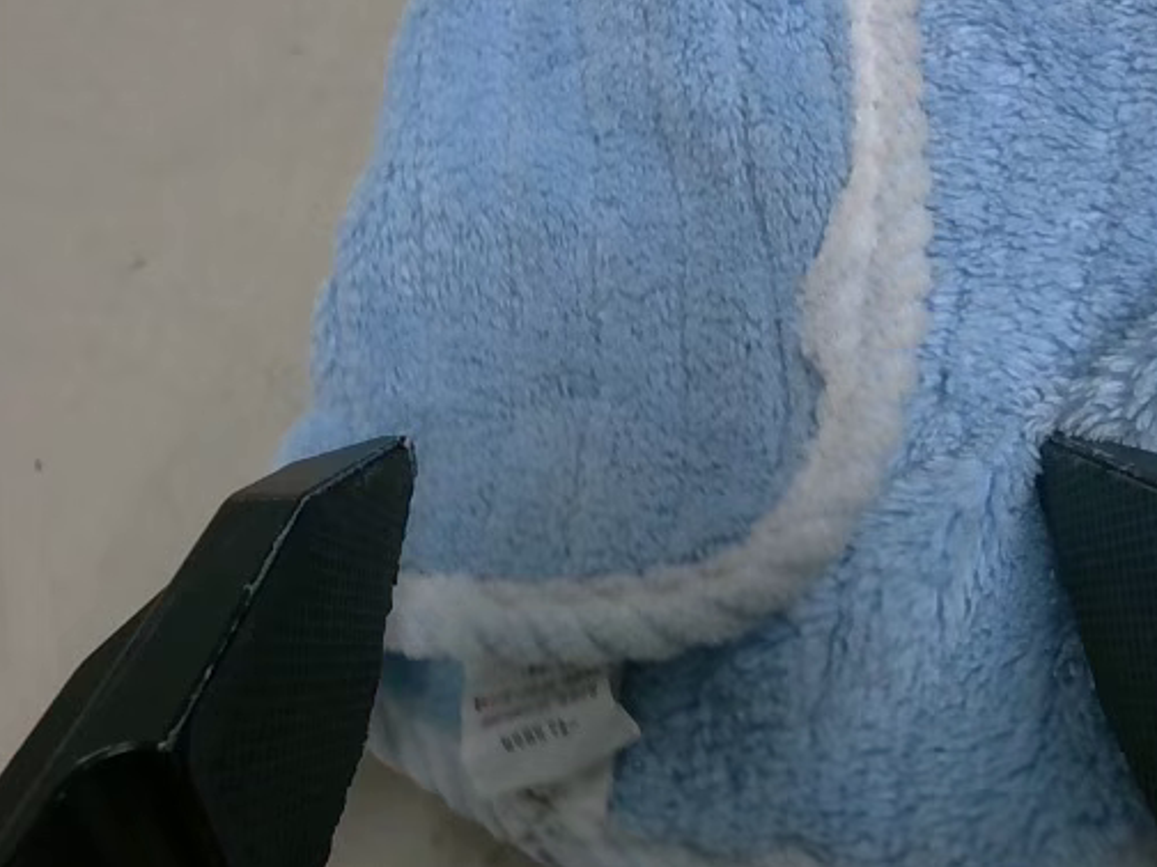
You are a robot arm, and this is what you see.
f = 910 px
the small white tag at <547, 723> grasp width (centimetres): 1.2
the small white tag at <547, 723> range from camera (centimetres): 9.2
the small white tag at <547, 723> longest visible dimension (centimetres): 1.8
